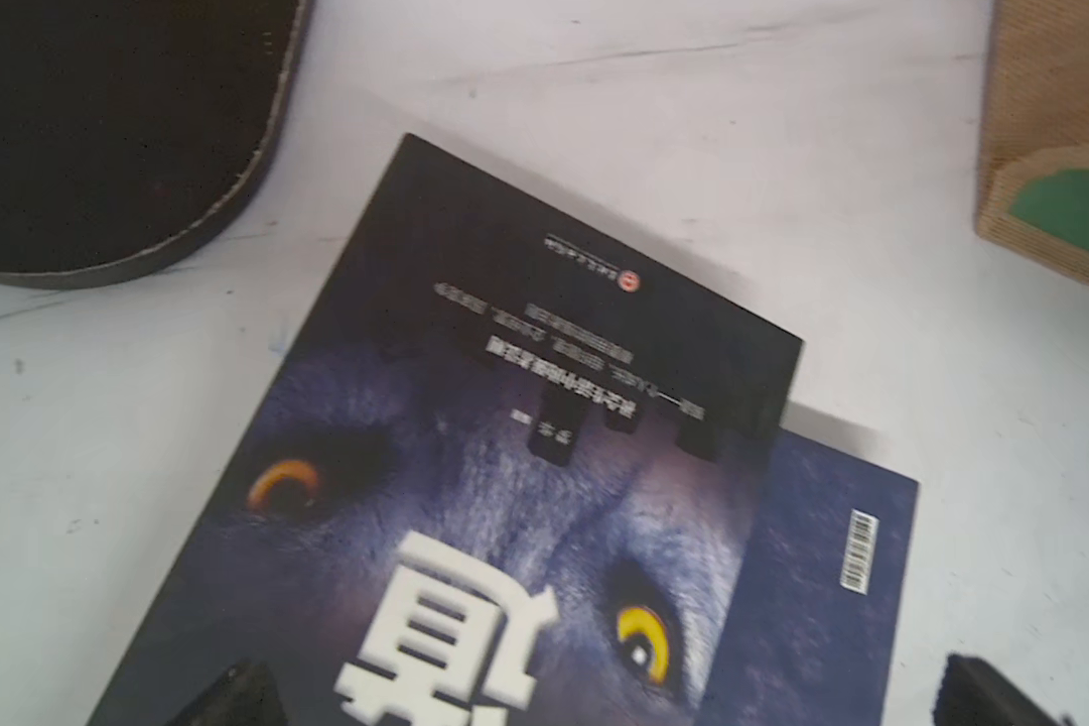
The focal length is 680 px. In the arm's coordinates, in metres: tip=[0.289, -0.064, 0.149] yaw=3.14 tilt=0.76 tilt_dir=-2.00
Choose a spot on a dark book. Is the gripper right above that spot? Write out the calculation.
Dark book: at (467, 542)
Where the gripper would land: (462, 577)
Offset right in the image ≈ 0.001 m
Offset up in the image ≈ 0.008 m
Image right, in the arm's axes = (cos(yaw), sin(yaw)) = (cos(3.14), sin(3.14)) = (-1.000, 0.002)
Image up, in the arm's axes = (-sin(yaw), cos(yaw)) = (-0.002, -1.000)
Move = offset right × image right + offset up × image up = 0.001 × (-1.000, 0.002) + 0.008 × (-0.002, -1.000) = (-0.001, -0.008) m
New position = tip + move = (0.289, -0.064) + (-0.001, -0.008) = (0.288, -0.072) m
Length of the move = √((-0.001)² + (-0.008)²) = 0.008 m
Lined up (within 0.02 m)? 0.008 < 0.02, so yes
